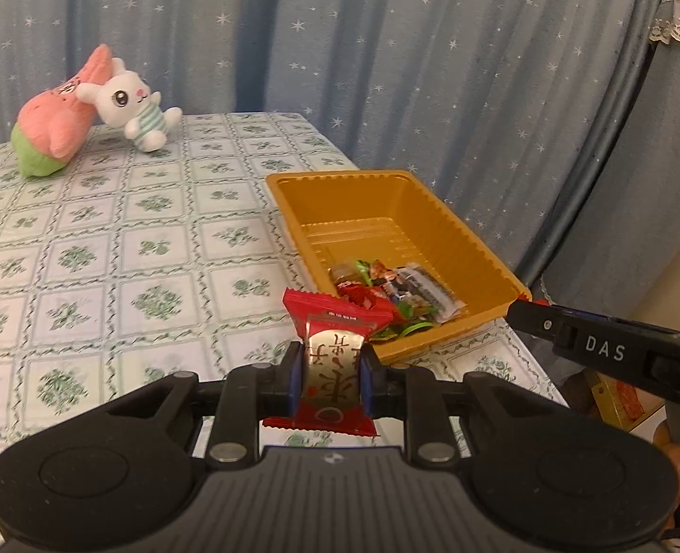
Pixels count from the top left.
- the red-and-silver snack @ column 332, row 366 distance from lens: 138 millimeters
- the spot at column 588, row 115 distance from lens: 873 millimeters
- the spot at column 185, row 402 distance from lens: 82 millimeters
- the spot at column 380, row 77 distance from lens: 826 millimeters
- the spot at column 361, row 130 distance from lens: 933 millimeters
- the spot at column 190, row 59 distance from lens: 657 millimeters
